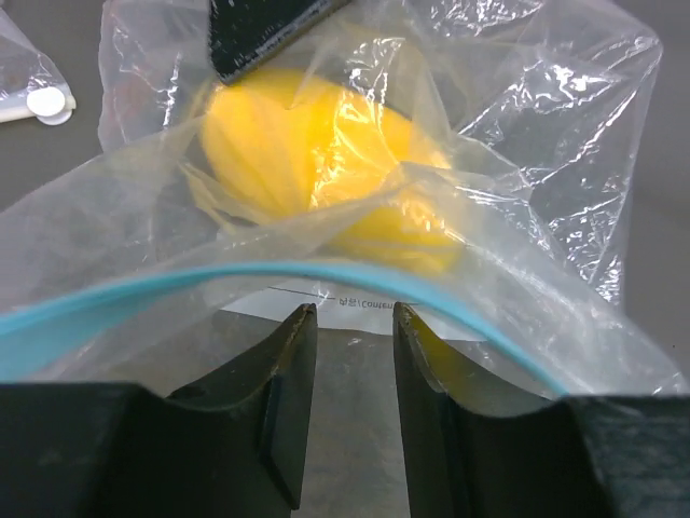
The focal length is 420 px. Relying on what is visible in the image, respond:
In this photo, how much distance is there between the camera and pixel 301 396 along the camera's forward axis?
0.365 ft

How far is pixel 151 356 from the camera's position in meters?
0.169

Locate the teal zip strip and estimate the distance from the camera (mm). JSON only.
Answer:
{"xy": [162, 292], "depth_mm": 169}

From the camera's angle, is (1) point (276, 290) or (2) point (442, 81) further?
(2) point (442, 81)

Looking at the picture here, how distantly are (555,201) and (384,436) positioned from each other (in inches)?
5.54

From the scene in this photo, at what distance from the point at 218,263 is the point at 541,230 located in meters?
0.148

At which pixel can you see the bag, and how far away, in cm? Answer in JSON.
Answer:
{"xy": [539, 130], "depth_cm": 21.8}

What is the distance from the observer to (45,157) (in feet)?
0.635

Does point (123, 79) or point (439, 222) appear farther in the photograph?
point (123, 79)

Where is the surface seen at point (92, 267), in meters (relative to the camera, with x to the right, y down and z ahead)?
(-0.107, 0.003, 0.172)

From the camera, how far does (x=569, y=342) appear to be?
184mm

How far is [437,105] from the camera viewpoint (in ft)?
0.663

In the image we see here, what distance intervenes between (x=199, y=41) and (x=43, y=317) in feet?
0.471

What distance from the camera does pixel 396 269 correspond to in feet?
0.580

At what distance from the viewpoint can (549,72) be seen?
0.226m

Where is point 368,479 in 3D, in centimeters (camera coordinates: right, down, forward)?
(0.7, 8.7, 16.6)

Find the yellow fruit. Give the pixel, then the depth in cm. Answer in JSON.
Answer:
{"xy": [313, 140], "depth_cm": 16.5}

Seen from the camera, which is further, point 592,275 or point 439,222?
point 592,275

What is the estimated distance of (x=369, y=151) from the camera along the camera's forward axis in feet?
0.555

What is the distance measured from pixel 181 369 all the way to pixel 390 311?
0.292 feet
